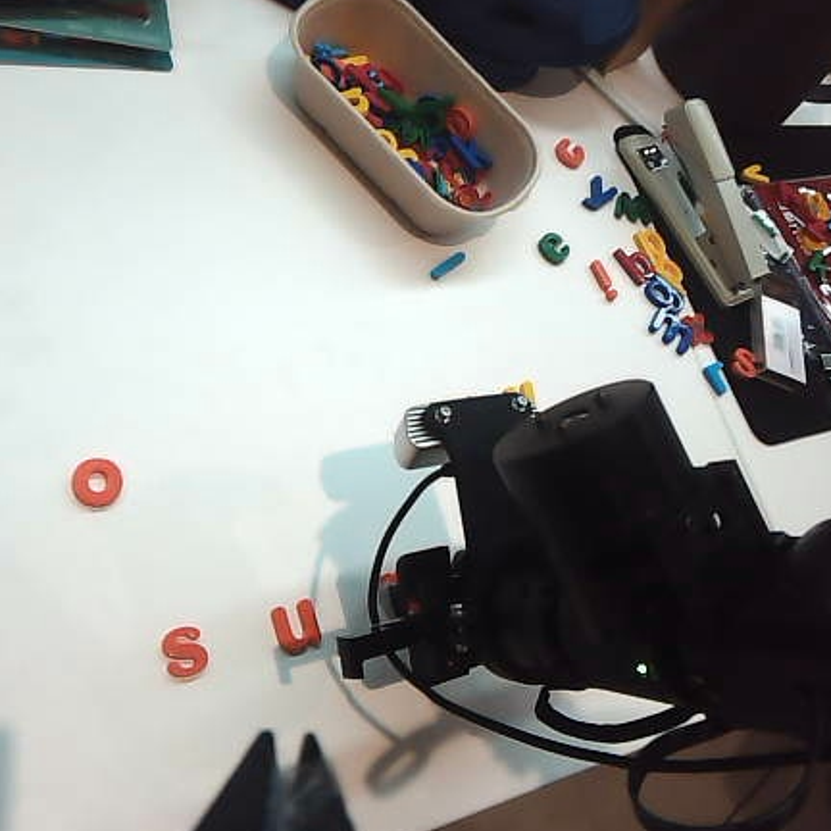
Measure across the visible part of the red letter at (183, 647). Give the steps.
Real size ≈ 2.4 cm
Edges: (178, 627), (191, 676)
Size in the image = sqrt((191 - 178)^2 + (676 - 627)^2) = 51 px
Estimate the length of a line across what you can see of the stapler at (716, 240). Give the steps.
Real size ≈ 14.6 cm
Edges: (665, 136), (746, 300)
Size in the image = sqrt((746 - 665)^2 + (300 - 136)^2) = 183 px
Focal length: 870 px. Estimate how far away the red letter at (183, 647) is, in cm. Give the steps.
Distance from the camera = focal length * real size / size in the image = 870 * 2.4 / 51 = 40.9 cm
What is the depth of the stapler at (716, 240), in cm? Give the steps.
Distance from the camera = focal length * real size / size in the image = 870 * 14.6 / 183 = 69.4 cm
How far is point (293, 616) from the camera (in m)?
0.46
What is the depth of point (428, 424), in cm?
38.9
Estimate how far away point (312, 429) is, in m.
0.51
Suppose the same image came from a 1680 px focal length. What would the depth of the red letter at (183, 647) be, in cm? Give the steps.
Distance from the camera = focal length * real size / size in the image = 1680 * 2.4 / 51 = 79.1 cm
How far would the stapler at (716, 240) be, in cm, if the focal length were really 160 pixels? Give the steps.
Distance from the camera = focal length * real size / size in the image = 160 * 14.6 / 183 = 12.8 cm
